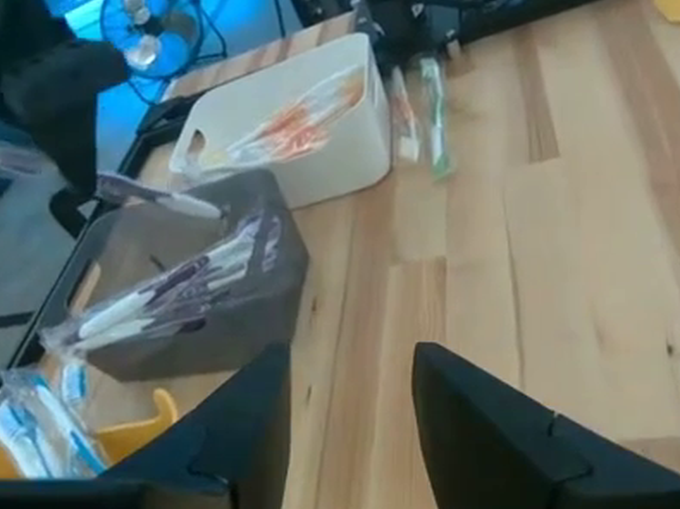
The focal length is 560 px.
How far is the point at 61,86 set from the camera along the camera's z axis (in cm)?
26.0

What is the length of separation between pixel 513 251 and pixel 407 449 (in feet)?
0.511

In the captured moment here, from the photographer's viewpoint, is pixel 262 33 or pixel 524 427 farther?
pixel 262 33

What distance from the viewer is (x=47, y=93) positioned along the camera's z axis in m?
0.258

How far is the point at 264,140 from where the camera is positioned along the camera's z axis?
0.511m

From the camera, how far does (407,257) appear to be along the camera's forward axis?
428 mm

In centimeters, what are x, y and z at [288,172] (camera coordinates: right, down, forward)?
(-4.6, -7.1, 49.0)

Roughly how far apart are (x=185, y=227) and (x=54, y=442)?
0.211 metres

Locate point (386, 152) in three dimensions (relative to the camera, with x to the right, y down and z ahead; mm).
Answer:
(41, -91, 503)

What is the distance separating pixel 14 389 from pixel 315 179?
0.286 metres

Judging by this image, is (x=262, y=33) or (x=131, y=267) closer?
(x=131, y=267)

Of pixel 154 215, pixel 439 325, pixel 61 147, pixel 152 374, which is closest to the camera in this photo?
pixel 61 147

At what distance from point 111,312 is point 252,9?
11.396 feet

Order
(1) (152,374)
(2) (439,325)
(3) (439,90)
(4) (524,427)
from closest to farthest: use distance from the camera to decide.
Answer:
1. (4) (524,427)
2. (2) (439,325)
3. (1) (152,374)
4. (3) (439,90)

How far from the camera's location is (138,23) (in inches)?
126.28

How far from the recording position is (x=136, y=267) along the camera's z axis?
1.711ft

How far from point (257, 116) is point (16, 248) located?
272.6cm

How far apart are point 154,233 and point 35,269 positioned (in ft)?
7.910

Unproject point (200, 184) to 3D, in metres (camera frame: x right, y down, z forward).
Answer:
(-0.117, -0.058, 0.461)

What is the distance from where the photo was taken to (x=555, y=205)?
15.93 inches

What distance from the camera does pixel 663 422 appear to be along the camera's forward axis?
28.2cm

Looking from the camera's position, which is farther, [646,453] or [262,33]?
[262,33]

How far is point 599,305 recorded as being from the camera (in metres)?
0.338
